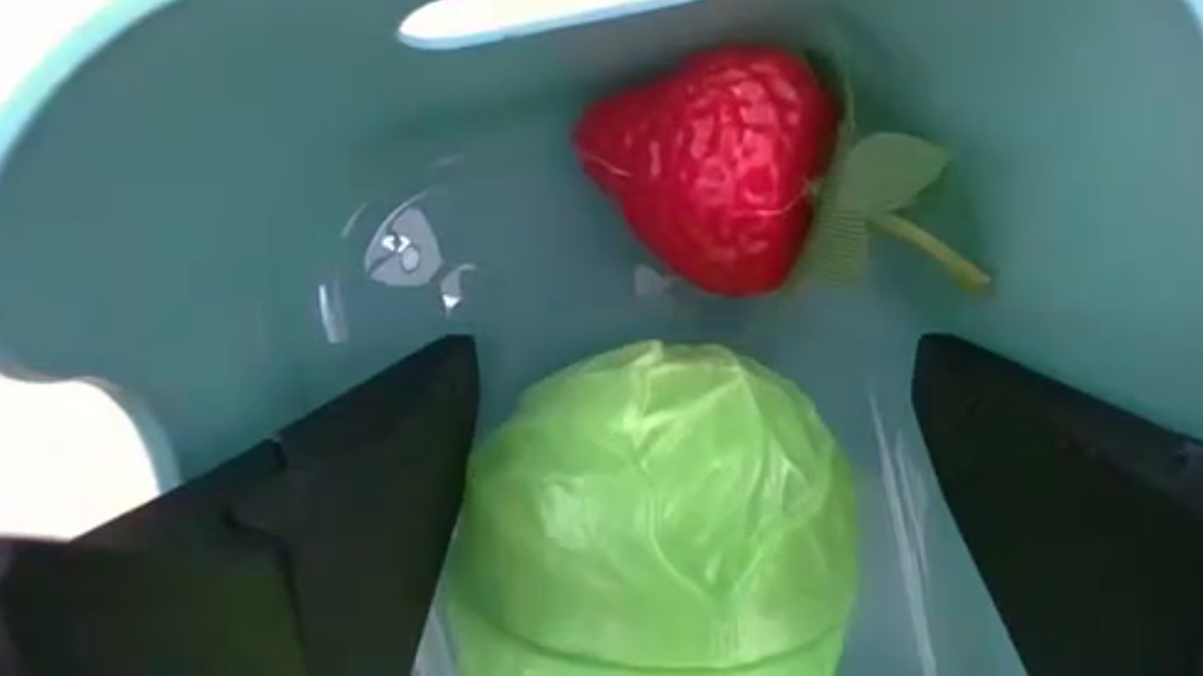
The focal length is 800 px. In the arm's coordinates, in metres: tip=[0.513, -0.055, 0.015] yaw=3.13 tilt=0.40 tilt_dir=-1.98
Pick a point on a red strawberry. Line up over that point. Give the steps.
Red strawberry: at (714, 159)
Spot straight below the gripper: (704, 378)
Error right in the picture ≈ -0.001 m
Error up in the picture ≈ 0.029 m
Picture right, in the arm's axes = (cos(yaw), sin(yaw)) = (cos(3.13), sin(3.13)) = (-1.000, 0.012)
Picture up, in the arm's axes = (-sin(yaw), cos(yaw)) = (-0.012, -1.000)
Move = error right × picture right + error up × picture up = -0.001 × (-1.000, 0.012) + 0.029 × (-0.012, -1.000) = (0.001, -0.029) m
Goal = tip + move = (0.513, -0.055) + (0.001, -0.029) = (0.514, -0.084) m
Distance to move = √(0.001² + (-0.029)²) = 0.029 m
Already lined up (within 0.02 m)? 0.029 ≥ 0.02, so no
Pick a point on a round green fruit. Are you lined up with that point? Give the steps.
Round green fruit: at (649, 503)
Spot straight below the gripper: (704, 378)
Error right in the picture ≈ -0.012 m
Error up in the picture ≈ -0.009 m
Picture right, in the arm's axes = (cos(yaw), sin(yaw)) = (cos(3.13), sin(3.13)) = (-1.000, 0.012)
Picture up, in the arm's axes = (-sin(yaw), cos(yaw)) = (-0.012, -1.000)
Move = error right × picture right + error up × picture up = -0.012 × (-1.000, 0.012) + (-0.009) × (-0.012, -1.000) = (0.012, 0.009) m
Goal = tip + move = (0.513, -0.055) + (0.012, 0.009) = (0.525, -0.046) m
Distance to move = √(0.012² + 0.009²) = 0.015 m
Lined up (within 0.02 m)? 0.015 < 0.02, so yes
